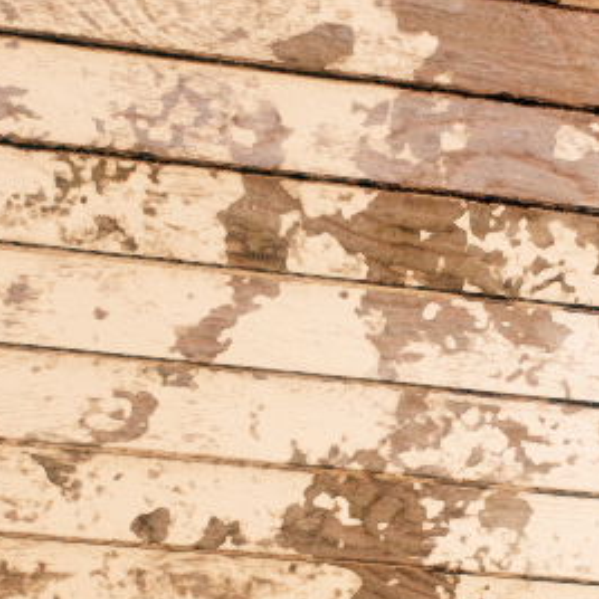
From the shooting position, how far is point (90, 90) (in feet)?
5.02

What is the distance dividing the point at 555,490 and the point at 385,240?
27.7 inches

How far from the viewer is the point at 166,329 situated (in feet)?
5.12

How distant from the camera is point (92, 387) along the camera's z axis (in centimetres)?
157

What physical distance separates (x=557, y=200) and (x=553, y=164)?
0.08m

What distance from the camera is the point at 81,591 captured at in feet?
5.21

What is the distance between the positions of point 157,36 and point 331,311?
674mm

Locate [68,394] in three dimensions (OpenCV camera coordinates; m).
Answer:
(-0.51, 0.22, 1.56)

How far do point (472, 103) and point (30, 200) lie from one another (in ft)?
3.17

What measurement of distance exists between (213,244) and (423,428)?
0.62 meters

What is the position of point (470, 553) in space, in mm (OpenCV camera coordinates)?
(400, 598, 1623)

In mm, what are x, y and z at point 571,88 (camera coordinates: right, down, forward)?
(583, -444, 1570)

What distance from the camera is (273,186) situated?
157 cm

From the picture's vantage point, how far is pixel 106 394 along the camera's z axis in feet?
5.15

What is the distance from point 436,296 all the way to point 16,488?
103cm

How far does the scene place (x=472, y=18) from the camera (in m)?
1.56

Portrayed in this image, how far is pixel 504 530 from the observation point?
64.2 inches

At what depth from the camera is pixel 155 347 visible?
1.56 m
